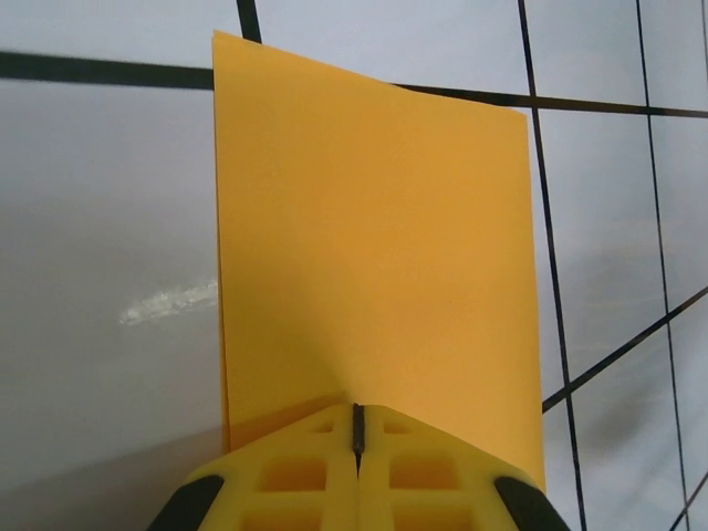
**Question:** how much further back is the spot at (518,226) compared to the spot at (269,437)
**Answer:** 61 millimeters

**Question:** how much further back is the spot at (441,420) compared to the spot at (139,260)
**Answer:** 43 millimeters

**Question:** how much further back is the spot at (618,446) compared to the spot at (458,106)
**Answer:** 57 millimeters

**Question:** How much distance separates the camera from the spot at (285,474)?
**Answer:** 73 millimeters

**Question:** What is the direct line distance between the spot at (618,446) and the spot at (269,437)?
**Answer:** 166 millimeters

